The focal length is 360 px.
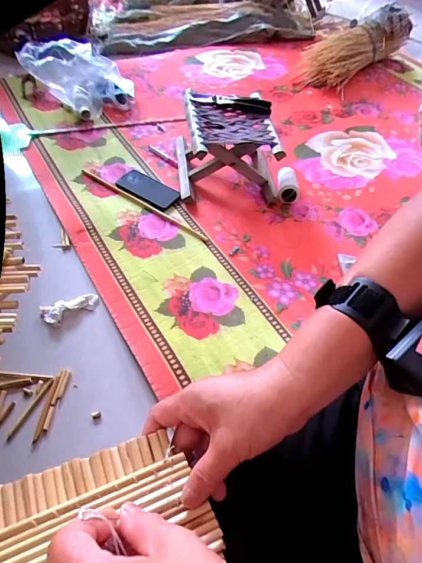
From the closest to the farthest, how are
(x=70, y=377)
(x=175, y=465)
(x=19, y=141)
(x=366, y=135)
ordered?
(x=175, y=465), (x=70, y=377), (x=19, y=141), (x=366, y=135)

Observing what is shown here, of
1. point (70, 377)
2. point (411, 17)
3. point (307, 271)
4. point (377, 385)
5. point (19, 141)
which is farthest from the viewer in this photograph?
point (411, 17)

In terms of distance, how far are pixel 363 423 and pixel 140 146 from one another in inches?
38.36

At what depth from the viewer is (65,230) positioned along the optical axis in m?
0.823

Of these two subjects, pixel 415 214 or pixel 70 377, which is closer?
pixel 415 214

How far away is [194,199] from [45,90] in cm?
65.3

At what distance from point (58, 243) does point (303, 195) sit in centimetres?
63.8

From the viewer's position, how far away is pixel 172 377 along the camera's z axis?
626mm

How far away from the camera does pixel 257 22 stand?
1.514 metres

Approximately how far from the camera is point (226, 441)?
24.4 centimetres

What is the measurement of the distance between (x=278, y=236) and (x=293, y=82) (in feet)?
2.585

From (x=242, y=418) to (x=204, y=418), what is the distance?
34 mm

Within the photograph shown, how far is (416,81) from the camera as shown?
1.450 metres

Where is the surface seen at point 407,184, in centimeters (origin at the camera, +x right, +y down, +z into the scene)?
(58.3, -28.7, 106.6)

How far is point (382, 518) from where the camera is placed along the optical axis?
249 mm

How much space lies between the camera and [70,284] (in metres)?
0.745

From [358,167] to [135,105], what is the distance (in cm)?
73.1

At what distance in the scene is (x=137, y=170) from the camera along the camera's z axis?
3.169ft

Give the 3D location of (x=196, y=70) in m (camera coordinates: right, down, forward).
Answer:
(-0.055, -0.797, 1.354)

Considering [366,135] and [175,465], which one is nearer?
[175,465]

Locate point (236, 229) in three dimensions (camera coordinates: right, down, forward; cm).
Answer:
(6.2, -12.8, 88.0)

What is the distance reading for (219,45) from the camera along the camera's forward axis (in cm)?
142.4

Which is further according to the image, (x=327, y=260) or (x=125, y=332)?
(x=327, y=260)
